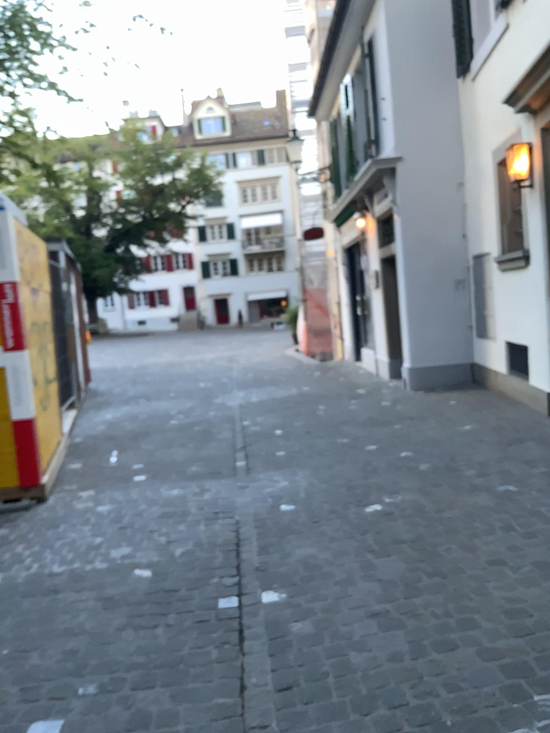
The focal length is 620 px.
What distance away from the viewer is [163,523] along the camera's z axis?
386 cm

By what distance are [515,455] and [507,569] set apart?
5.84ft

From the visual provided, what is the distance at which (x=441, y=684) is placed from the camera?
6.59ft

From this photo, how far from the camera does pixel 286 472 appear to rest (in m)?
4.82

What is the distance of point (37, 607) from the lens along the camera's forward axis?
2867 millimetres

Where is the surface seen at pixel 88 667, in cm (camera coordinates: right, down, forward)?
(-70, 117, 234)

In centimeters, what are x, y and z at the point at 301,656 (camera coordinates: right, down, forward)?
(10, 110, 230)

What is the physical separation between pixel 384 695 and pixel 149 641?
3.26ft

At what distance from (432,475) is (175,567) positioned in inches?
73.0

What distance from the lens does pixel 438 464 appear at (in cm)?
435

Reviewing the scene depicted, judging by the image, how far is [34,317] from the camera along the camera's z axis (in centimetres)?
482

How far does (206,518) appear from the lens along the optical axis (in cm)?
391

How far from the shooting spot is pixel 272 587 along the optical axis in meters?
2.86

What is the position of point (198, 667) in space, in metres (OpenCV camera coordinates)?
(-0.28, 1.15, 2.30)

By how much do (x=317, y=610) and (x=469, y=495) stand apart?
148cm

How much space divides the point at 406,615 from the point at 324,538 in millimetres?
943

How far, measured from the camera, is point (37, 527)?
13.0 feet
